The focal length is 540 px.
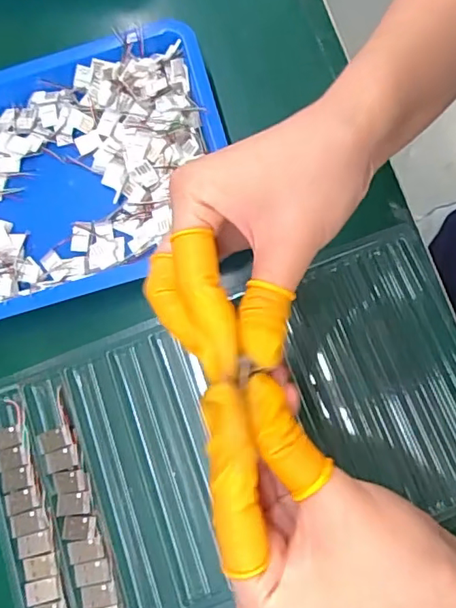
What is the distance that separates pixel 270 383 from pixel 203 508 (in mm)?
152

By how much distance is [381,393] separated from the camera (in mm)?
324

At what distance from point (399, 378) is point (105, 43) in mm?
292

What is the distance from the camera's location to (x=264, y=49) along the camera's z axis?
379 millimetres

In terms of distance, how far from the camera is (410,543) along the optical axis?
0.200 metres

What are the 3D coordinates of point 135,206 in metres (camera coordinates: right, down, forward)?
(-0.060, -0.064, 0.348)

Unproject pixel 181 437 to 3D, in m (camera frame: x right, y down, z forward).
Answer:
(-0.028, 0.080, 0.332)

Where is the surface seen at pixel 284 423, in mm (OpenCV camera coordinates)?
(21, 45, 207)

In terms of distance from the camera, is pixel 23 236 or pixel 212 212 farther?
pixel 23 236

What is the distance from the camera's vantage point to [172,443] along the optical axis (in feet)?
1.084

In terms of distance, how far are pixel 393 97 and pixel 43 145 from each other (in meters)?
0.247

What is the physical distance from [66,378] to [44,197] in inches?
4.87

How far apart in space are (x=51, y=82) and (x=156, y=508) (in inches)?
11.48

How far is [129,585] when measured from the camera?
310 mm

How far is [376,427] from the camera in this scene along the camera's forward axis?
32.0 cm

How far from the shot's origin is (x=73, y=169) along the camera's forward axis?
365 millimetres

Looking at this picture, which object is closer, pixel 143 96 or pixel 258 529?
pixel 258 529

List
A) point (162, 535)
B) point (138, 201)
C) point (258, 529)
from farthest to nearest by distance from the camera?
1. point (138, 201)
2. point (162, 535)
3. point (258, 529)

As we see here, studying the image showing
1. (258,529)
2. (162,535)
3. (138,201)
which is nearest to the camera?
(258,529)

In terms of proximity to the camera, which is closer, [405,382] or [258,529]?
[258,529]

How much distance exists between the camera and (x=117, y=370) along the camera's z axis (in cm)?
33.7

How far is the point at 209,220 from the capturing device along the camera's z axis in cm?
21.5

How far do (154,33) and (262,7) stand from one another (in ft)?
0.286
